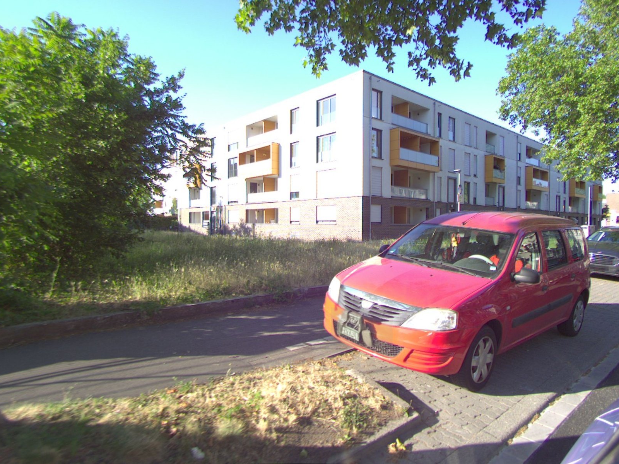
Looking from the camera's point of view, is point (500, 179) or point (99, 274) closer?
point (99, 274)

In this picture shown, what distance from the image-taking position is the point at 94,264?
11040 mm

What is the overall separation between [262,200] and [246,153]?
18.7ft

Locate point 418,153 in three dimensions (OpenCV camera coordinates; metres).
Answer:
(9.19, -6.42, 32.62)

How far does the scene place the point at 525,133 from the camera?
1988 inches

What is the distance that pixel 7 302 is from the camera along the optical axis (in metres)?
5.74

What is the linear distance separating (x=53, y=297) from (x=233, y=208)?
37.6m

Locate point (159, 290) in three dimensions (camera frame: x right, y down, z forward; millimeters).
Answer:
(-2513, 941, 6361)

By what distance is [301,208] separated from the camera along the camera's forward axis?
34.7m

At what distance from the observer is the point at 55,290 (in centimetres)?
660

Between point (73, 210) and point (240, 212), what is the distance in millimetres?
33571

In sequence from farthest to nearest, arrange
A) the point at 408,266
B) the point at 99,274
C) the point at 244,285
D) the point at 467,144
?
the point at 467,144 > the point at 99,274 > the point at 244,285 > the point at 408,266

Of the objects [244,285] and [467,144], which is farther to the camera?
[467,144]

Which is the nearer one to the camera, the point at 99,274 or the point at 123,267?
the point at 99,274

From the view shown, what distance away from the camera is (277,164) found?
121 ft

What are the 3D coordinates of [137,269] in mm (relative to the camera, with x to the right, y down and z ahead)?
(-4521, 940, 10008)

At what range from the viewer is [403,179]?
3425 cm

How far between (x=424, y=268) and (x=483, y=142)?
1712 inches

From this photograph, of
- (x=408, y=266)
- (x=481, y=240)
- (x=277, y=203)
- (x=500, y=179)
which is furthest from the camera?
(x=500, y=179)

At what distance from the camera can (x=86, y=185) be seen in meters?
8.46

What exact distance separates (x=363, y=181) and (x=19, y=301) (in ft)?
83.9

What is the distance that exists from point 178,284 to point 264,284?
158 cm

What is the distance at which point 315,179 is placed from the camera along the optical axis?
3312cm
